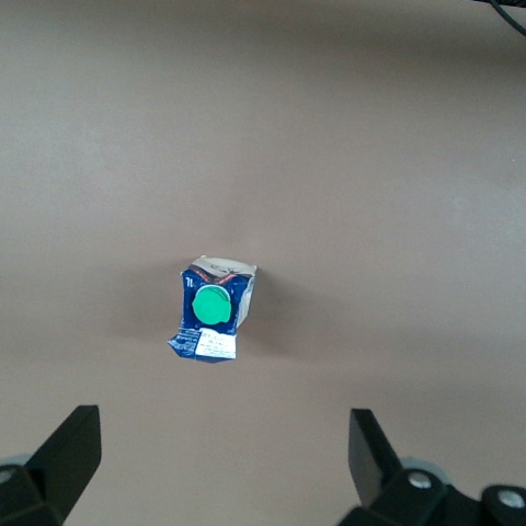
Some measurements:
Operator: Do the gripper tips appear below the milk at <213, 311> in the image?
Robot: yes
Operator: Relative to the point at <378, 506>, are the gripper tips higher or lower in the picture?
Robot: higher
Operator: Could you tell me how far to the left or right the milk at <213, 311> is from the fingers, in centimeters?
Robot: 2.5 centimeters left
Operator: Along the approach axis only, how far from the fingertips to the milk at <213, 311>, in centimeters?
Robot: 20.1 centimeters
